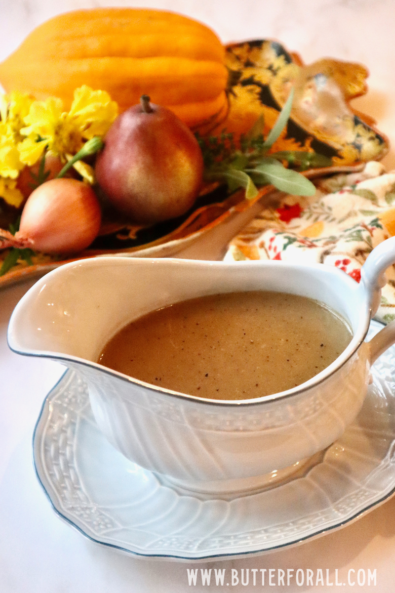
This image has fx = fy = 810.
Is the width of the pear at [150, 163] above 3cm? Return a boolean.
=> True
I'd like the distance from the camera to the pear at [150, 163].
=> Looks like 20.2in.
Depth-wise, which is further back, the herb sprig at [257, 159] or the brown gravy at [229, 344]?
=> I'd go with the herb sprig.
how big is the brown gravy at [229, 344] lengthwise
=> It comes to about 4.9in.
